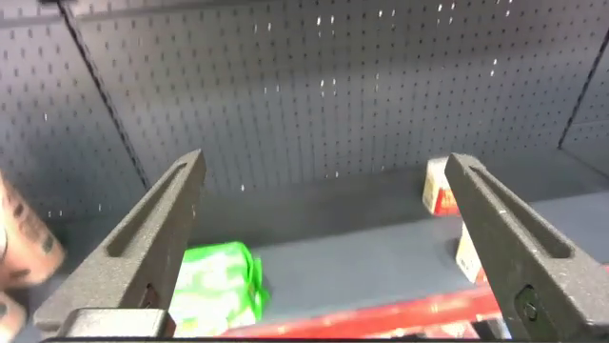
The distance between the camera and point 384,108 comes out to 22.7 inches.
The distance between the camera and point 190,24 comes out to 18.8 inches.
The distance between the camera and point 225,24 comes out to 19.0 inches.
The distance between the camera and point 419,42 comes out to 20.6 inches.
The distance between the camera and point 381,307 comes out to 16.0 inches.
